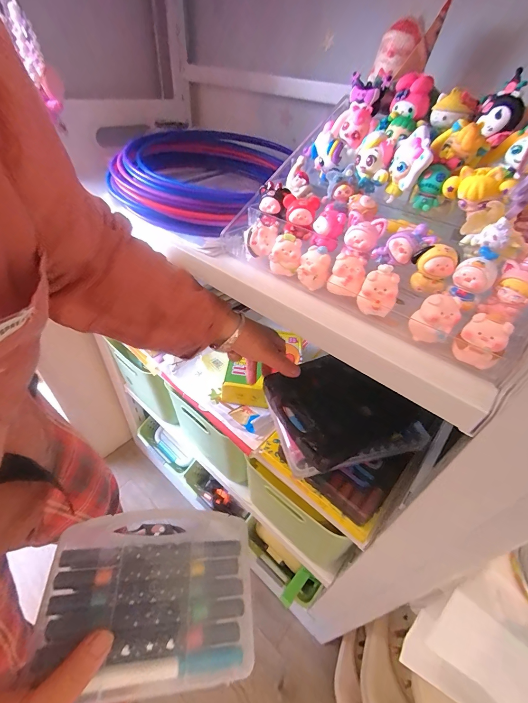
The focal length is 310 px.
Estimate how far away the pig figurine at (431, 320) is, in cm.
23.7
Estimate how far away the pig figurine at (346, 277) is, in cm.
27.1
